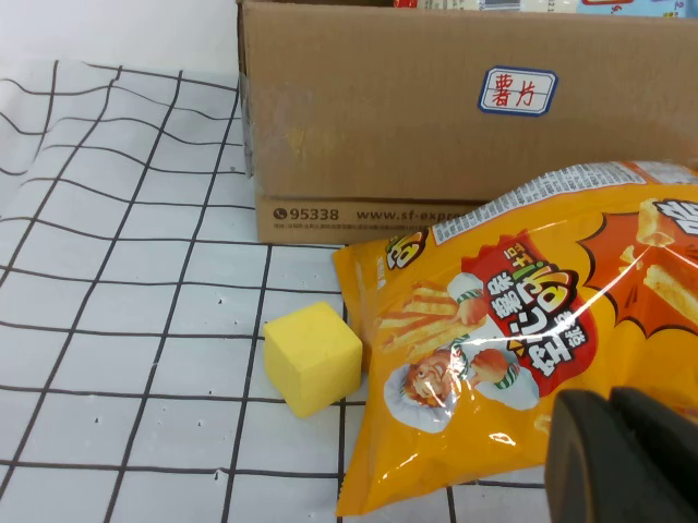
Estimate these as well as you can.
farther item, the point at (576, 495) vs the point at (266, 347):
point at (266, 347)
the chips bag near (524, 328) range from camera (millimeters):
282
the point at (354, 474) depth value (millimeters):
294
